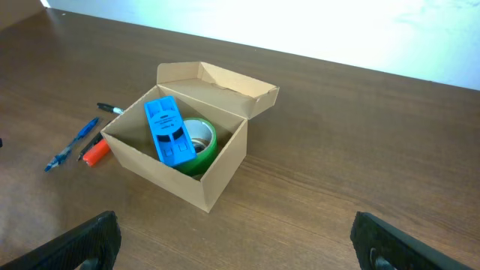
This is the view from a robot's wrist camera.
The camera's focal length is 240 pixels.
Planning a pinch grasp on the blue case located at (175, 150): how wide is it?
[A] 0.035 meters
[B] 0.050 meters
B
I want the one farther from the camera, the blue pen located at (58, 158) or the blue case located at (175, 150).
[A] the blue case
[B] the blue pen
B
